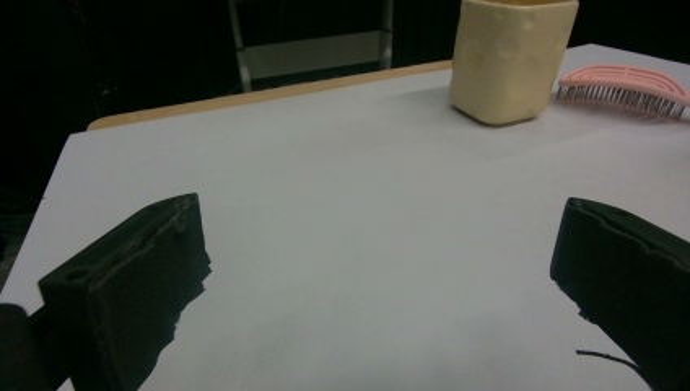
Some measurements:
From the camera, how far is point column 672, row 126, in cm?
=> approximately 35.6cm
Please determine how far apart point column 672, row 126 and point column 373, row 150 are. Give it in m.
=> approximately 0.309m
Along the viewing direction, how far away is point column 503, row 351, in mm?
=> approximately 167mm
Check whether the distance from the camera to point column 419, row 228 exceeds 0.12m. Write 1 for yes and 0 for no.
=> 1
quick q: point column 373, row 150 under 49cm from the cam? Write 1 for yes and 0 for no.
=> 1
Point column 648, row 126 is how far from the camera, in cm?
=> approximately 35.7cm
